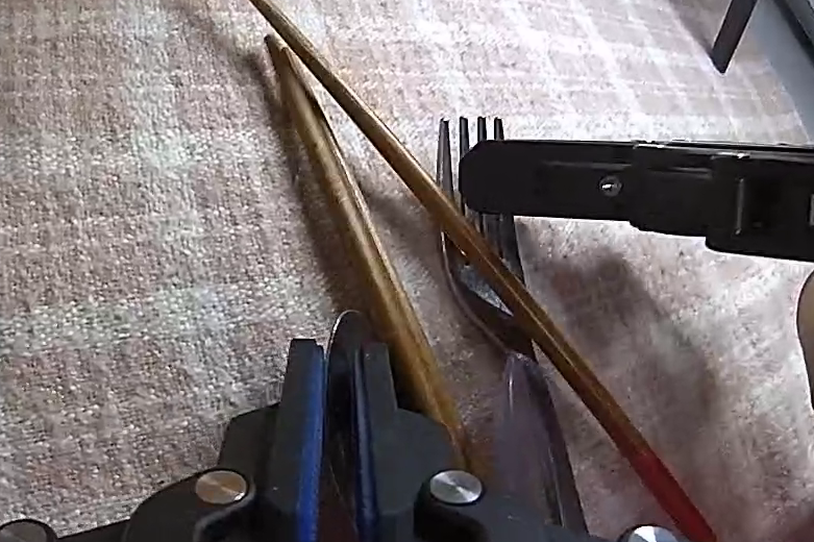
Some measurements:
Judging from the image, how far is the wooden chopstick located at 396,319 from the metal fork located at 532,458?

approx 4.9 centimetres

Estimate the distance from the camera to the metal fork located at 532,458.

It's 14.2 centimetres away.

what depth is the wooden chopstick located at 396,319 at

About 14.2 centimetres.

